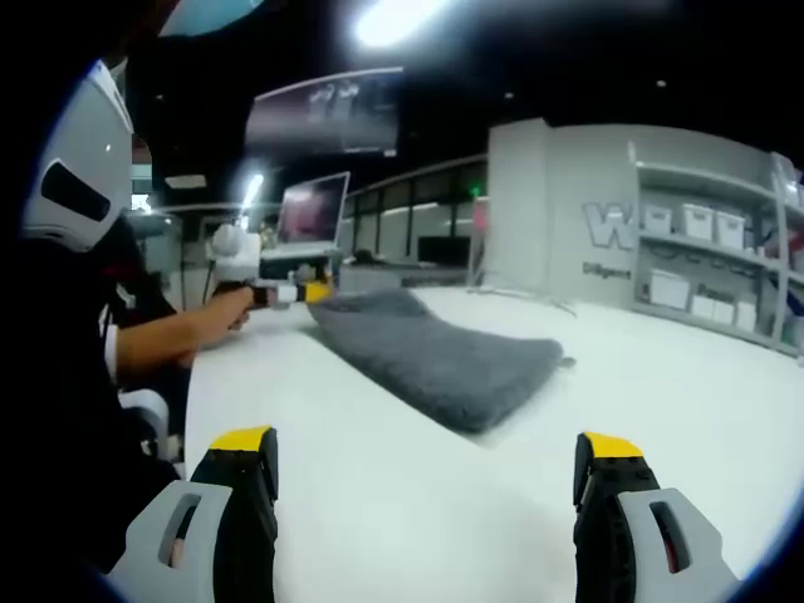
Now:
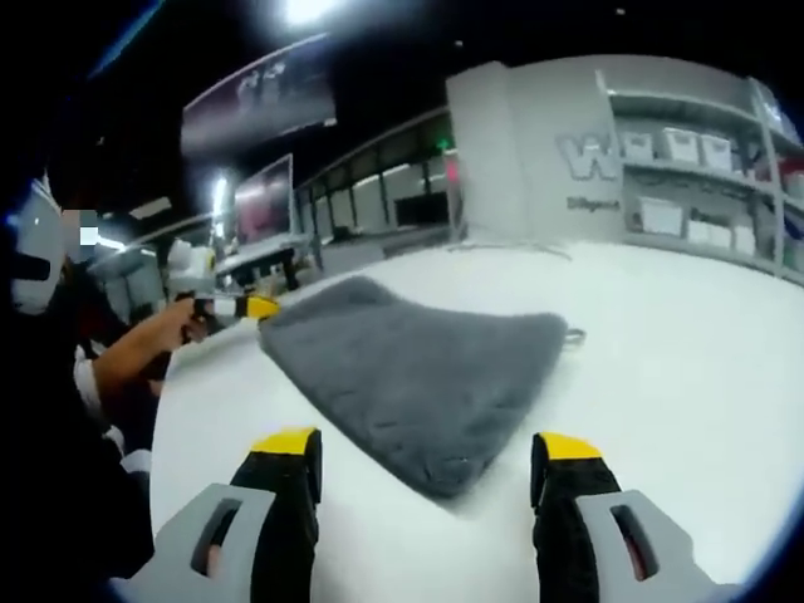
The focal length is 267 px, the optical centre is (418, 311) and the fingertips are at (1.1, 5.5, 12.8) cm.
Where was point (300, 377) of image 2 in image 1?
[355, 351]
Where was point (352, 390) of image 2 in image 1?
[401, 362]
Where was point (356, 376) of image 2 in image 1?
[402, 355]
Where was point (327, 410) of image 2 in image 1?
[380, 374]
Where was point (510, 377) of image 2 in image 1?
[519, 370]
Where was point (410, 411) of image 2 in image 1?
[446, 380]
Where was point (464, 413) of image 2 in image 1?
[485, 385]
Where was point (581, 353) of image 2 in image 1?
[571, 375]
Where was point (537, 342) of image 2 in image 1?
[539, 355]
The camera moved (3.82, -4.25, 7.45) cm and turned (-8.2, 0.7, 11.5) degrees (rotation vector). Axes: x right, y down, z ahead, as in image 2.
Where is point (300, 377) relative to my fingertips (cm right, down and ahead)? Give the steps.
In image 1: (355, 351)
Lens distortion: too large to triangulate
Depth ≈ 22.1 cm
Right of the camera ≈ -10.7 cm
Down from the camera ≈ 6.1 cm
Offset = (right, down, depth) − fingertips = (-10.7, 6.1, 22.1) − (1.1, 5.5, 12.8) = (-11.8, 0.6, 9.3) cm
Between the fingers? no
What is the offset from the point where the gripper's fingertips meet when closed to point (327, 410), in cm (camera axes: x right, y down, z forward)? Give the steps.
In image 1: (380, 374)
Lens distortion: too large to triangulate
Depth ≈ 18.3 cm
Right of the camera ≈ -6.9 cm
Down from the camera ≈ 7.5 cm
Offset = (right, down, depth) − fingertips = (-6.9, 7.5, 18.3) − (1.1, 5.5, 12.8) = (-8.0, 2.0, 5.5) cm
Between the fingers? no
